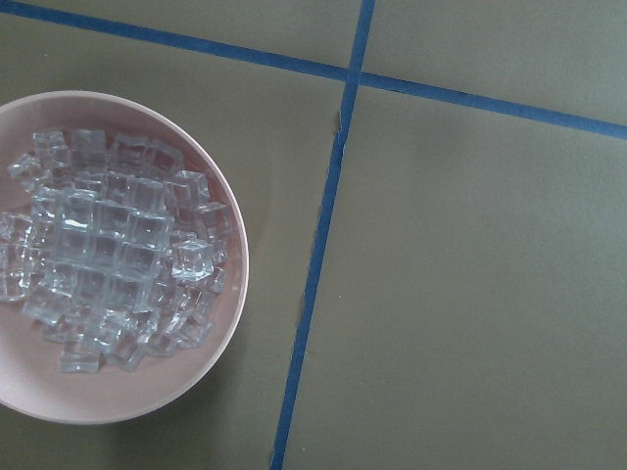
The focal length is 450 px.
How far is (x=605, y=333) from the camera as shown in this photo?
14.99 inches

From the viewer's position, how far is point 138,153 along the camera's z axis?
1.048ft

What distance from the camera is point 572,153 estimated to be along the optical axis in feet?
1.208

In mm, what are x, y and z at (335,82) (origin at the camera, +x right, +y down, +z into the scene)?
(16, -120, 360)

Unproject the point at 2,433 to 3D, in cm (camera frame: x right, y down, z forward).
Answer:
(-26.0, 16.7, 37.5)

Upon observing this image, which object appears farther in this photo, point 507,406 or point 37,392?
point 507,406

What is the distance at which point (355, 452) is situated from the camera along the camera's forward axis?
0.383 m

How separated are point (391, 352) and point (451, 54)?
0.247 metres

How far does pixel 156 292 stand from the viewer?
32.0 centimetres

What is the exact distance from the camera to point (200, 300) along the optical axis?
32.9 cm

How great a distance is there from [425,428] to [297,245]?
190mm

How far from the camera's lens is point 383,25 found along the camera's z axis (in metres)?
0.357

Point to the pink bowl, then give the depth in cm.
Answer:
(238, 294), 28.4 cm

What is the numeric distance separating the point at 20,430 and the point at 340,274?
29.7 cm

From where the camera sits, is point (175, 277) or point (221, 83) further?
point (221, 83)

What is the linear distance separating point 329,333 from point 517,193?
0.630 feet

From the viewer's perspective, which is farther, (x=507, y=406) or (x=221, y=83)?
(x=507, y=406)

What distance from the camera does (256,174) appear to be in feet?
1.193
